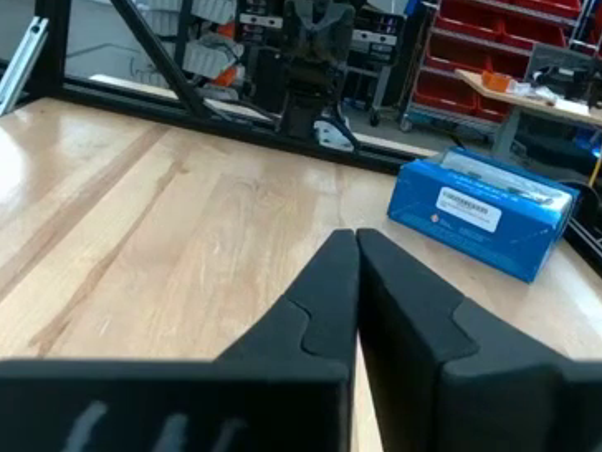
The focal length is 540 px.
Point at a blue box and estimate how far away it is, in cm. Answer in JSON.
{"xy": [475, 202], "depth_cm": 54.5}
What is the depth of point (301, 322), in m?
0.066
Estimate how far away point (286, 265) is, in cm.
45.7
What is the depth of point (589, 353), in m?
0.433
